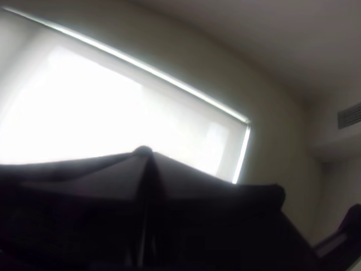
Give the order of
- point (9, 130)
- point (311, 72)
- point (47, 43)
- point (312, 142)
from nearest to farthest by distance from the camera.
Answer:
1. point (9, 130)
2. point (47, 43)
3. point (311, 72)
4. point (312, 142)

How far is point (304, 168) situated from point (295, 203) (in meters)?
0.244

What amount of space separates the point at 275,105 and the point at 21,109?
1408mm

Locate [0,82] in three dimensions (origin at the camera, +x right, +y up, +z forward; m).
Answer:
(-0.914, 0.234, 0.624)

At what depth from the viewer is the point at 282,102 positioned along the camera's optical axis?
3.675 feet

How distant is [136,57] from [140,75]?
0.097 meters

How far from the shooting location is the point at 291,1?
59.5 centimetres

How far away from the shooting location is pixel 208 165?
92.7cm

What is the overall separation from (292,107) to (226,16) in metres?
0.746

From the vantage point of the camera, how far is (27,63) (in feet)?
2.273

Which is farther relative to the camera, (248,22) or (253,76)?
(253,76)

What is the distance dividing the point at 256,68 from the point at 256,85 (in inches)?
4.71

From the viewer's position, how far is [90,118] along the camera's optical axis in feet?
2.547

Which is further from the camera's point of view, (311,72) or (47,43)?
(311,72)

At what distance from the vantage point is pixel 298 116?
1.159m

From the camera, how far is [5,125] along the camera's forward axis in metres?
0.620

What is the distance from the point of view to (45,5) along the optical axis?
74.7cm

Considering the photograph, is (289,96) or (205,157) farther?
(289,96)

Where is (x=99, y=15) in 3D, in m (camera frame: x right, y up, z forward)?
(-0.440, 0.666, 0.844)

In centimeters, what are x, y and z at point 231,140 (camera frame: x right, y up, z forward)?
(26.5, -3.0, 98.5)

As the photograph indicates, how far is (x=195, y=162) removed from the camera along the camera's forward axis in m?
0.907

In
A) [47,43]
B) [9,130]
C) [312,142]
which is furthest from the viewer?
[312,142]

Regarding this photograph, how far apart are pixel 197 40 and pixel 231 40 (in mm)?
194
